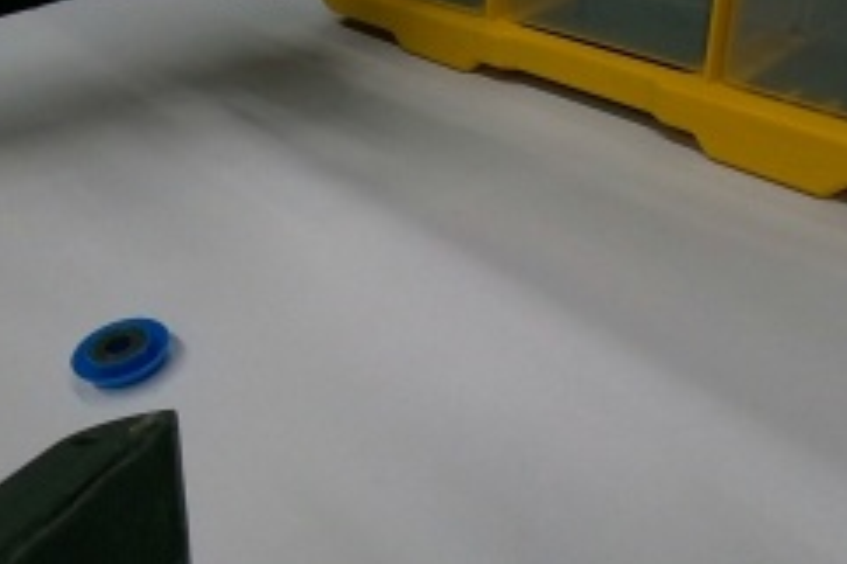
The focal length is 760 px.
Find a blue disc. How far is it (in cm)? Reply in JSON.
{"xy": [120, 352], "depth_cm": 23.4}
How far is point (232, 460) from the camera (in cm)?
20.6
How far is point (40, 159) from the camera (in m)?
0.35
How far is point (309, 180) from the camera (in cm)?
31.6
